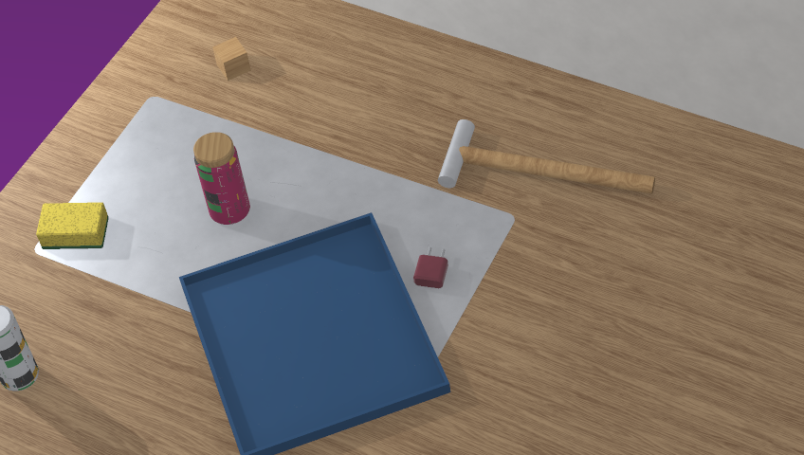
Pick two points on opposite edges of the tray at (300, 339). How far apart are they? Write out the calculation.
True span ≈ 28.6 cm
Opposite edges: (212, 370), (411, 301)
Apparent span = √((411 − 212)² + (370 − 301)²) = 211 px
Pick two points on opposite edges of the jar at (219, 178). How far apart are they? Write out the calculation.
True span ≈ 5.9 cm
Opposite edges: (201, 183), (242, 173)
Apparent span = √((242 − 201)² + (183 − 173)²) = 42 px
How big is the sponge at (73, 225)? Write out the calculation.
True span ≈ 9.6 cm
Opposite edges: (38, 226), (106, 225)
Apparent span = √((106 − 38)² + (226 − 225)²) = 68 px
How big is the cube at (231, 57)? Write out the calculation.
True span ≈ 5.6 cm
Opposite edges: (224, 41), (239, 75)
Apparent span = √((239 − 224)² + (75 − 41)²) = 37 px
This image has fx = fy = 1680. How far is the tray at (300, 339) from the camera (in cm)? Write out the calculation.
Depth = focal length × true span ÷ apparent span = 1680 × 28.6 ÷ 211 = 227.7 cm
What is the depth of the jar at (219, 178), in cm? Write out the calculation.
Depth = focal length × true span ÷ apparent span = 1680 × 5.9 ÷ 42 = 236.0 cm
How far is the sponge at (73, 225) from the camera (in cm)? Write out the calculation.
Depth = focal length × true span ÷ apparent span = 1680 × 9.6 ÷ 68 = 237.2 cm
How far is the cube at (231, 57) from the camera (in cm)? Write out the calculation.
Depth = focal length × true span ÷ apparent span = 1680 × 5.6 ÷ 37 = 254.3 cm
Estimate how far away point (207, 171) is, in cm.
230.9
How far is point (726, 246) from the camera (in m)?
2.309
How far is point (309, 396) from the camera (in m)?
2.212
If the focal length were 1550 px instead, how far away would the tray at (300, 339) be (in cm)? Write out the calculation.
Depth = focal length × true span ÷ apparent span = 1550 × 28.6 ÷ 211 = 210.1 cm
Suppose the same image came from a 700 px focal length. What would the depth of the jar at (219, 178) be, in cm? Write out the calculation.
Depth = focal length × true span ÷ apparent span = 700 × 5.9 ÷ 42 = 98.3 cm
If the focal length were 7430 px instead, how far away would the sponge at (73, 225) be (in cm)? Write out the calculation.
Depth = focal length × true span ÷ apparent span = 7430 × 9.6 ÷ 68 = 1048.9 cm
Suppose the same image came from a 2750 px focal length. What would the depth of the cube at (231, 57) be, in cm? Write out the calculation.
Depth = focal length × true span ÷ apparent span = 2750 × 5.6 ÷ 37 = 416.2 cm
